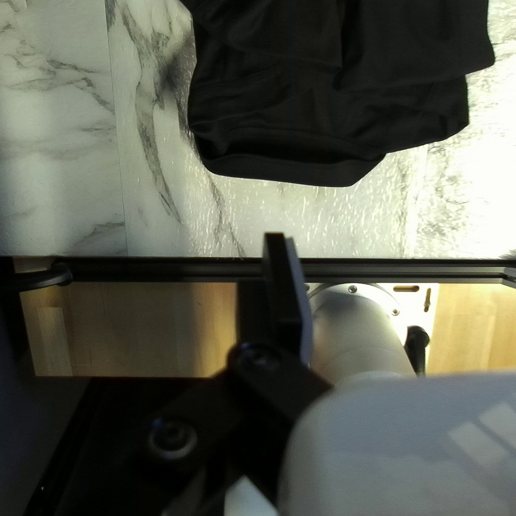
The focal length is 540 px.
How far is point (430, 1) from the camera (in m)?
0.47
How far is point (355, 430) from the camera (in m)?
0.07
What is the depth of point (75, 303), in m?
0.64
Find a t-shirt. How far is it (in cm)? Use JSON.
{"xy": [340, 53], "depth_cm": 48.0}
